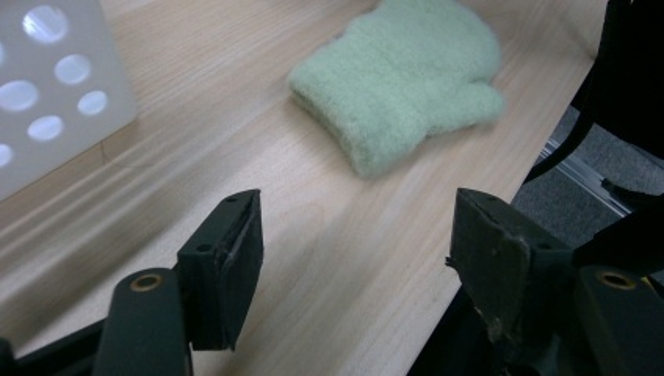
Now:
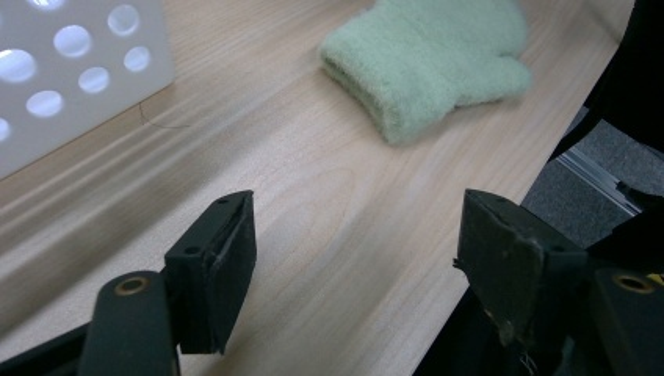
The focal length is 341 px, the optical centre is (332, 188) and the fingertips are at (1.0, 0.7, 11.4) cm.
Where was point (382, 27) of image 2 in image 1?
[351, 57]
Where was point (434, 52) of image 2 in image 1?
[404, 82]
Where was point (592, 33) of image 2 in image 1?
[568, 50]
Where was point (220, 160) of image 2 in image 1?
[184, 200]
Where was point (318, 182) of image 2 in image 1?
[286, 220]
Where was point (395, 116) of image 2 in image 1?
[363, 151]
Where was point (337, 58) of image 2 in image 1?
[305, 91]
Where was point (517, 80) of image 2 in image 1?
[490, 106]
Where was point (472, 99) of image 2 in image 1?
[443, 129]
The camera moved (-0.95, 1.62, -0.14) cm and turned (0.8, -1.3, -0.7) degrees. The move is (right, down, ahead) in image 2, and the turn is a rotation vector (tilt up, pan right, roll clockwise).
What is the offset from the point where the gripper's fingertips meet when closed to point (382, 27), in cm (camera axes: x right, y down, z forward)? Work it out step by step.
Same point in image 1: (351, 57)
Lens distortion: small
With the camera's turn undone = (351, 57) rotated by (-0.8, 1.3, 0.7) degrees = (360, 63)
Shift in y = 63 - 27 = 36 px
Pixels from centre = 63 - 188 = -125 px
Depth = (focal length · move down - pixels from centre · move ahead) / shift = (341 · 1.62 - (-125) · (-0.14)) / 36 = (552.42 - 17.5) / 36 = 534.92 / 36 = 14.9 cm
Right of the camera = (x - centre x) · depth / focal length = (382 - 332) · 14.9 / 341 = 2.2 cm
Down from the camera = (y - centre y) · depth / focal length = (27 - 188) · 14.9 / 341 = -7.0 cm
Offset = (right, down, depth) - fingertips = (2.2, -7.0, 14.9) - (1.0, 0.7, 11.4) = (1.2, -7.7, 3.5) cm
Between the fingers? no
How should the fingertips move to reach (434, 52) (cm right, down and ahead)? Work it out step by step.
Same point in image 1: (404, 82)
Lens distortion: small
With the camera's turn undone = (404, 82) rotated by (-0.8, 1.3, 0.7) degrees = (413, 88)
Shift in y = 88 - 52 = 36 px
Pixels from centre = 88 - 188 = -100 px
Depth = (focal length · move down - pixels from centre · move ahead) / shift = (341 · 1.62 - (-100) · (-0.14)) / 36 = (552.42 - 14) / 36 = 538.42 / 36 = 15.0 cm
Right of the camera = (x - centre x) · depth / focal length = (434 - 332) · 15.0 / 341 = 4.5 cm
Down from the camera = (y - centre y) · depth / focal length = (52 - 188) · 15.0 / 341 = -6.0 cm
Offset = (right, down, depth) - fingertips = (4.5, -6.0, 15.0) - (1.0, 0.7, 11.4) = (3.5, -6.7, 3.6) cm
Between the fingers? no
